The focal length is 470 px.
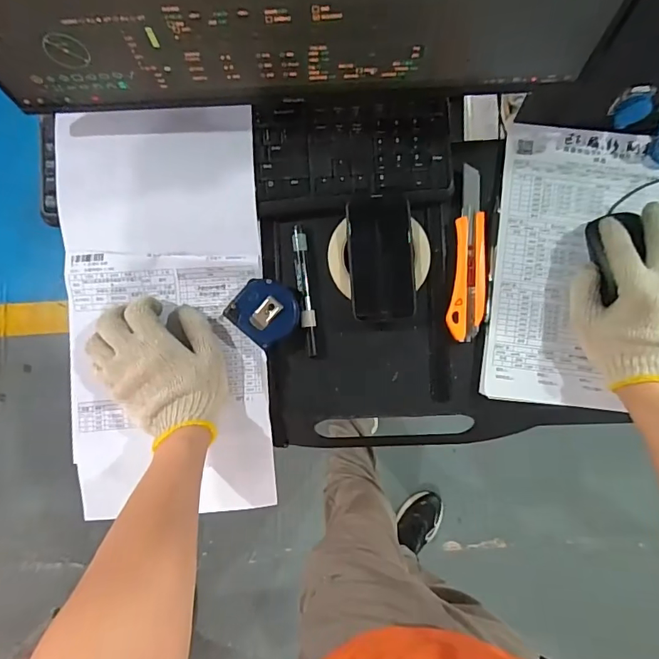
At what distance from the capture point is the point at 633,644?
1102mm

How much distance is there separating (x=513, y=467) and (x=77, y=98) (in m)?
1.383

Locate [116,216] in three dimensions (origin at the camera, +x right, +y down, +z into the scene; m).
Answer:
(-0.229, -0.122, 0.510)

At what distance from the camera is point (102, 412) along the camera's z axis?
0.518 m

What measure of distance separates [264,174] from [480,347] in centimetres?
29.6

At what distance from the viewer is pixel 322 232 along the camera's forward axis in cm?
51.9

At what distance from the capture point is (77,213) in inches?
20.01

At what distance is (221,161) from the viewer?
502 millimetres

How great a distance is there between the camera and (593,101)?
0.469m

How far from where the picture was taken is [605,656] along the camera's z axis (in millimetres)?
1130

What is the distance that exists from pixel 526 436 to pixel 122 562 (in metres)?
1.321

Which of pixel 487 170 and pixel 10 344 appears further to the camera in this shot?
pixel 10 344

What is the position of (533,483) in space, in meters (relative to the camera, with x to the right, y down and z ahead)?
(0.586, 0.442, 1.362)

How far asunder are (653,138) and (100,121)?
59.9 cm

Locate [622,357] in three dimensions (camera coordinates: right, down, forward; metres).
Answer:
(0.282, 0.027, 0.456)

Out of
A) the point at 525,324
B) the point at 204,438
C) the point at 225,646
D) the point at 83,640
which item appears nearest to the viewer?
the point at 83,640

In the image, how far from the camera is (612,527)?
1.212 metres

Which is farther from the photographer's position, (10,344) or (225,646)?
(10,344)

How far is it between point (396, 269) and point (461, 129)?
0.380m

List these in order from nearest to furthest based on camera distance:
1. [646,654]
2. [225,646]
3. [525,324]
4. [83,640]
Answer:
[83,640], [525,324], [646,654], [225,646]

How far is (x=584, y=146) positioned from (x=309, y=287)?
336mm

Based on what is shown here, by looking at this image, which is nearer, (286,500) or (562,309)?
(562,309)

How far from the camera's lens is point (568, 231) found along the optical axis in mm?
510
